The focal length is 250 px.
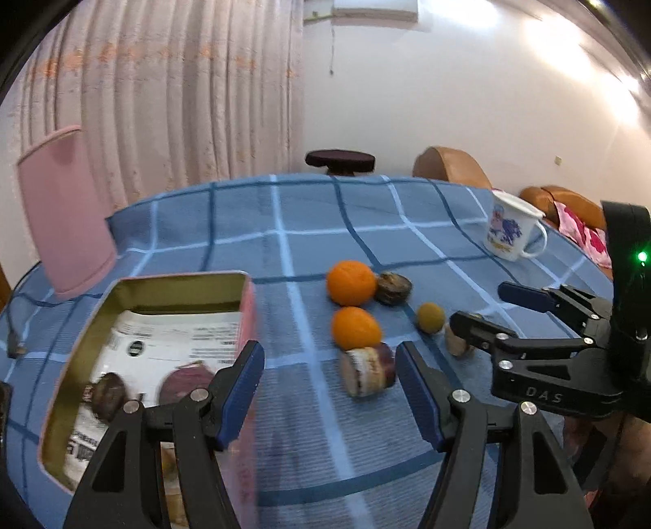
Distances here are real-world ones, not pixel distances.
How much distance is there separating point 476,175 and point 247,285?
1.460m

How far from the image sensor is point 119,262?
0.278 meters

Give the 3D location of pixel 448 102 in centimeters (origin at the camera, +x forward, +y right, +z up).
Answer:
(177.3, 118.4, 174.5)

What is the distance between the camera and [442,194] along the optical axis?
439 millimetres

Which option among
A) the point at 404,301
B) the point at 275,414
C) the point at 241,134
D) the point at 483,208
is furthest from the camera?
the point at 241,134

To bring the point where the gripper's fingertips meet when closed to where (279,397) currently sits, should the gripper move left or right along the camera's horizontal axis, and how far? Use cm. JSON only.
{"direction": "left", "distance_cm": 3.4}

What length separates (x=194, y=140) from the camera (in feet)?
3.472

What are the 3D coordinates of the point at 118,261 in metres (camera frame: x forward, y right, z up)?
(0.279, -0.316, 0.028)

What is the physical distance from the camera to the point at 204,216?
1.135ft

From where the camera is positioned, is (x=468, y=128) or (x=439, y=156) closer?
(x=439, y=156)

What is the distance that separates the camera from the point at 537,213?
288 millimetres

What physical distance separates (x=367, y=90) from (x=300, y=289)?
8.358 ft

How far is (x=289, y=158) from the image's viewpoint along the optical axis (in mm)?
2172

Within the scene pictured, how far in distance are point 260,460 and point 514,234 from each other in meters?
0.430

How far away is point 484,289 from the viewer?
267 mm

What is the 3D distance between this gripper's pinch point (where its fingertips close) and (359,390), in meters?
0.045

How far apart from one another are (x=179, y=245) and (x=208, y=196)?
0.093m

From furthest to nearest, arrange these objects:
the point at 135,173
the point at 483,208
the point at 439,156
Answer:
the point at 439,156
the point at 135,173
the point at 483,208

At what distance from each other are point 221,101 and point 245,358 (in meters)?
1.587

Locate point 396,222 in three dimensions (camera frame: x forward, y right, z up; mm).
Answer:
(398, 115, 97)

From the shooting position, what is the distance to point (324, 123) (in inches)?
86.77

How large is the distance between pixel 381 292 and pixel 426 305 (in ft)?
0.155

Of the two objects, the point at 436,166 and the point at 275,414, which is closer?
the point at 275,414

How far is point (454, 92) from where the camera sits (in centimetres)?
168.7

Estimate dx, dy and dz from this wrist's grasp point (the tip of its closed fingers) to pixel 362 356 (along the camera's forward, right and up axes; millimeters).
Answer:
(26, 22, -14)

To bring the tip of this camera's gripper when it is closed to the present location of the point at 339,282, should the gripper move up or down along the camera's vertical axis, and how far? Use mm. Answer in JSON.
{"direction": "up", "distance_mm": 33}

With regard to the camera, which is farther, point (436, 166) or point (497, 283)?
point (436, 166)
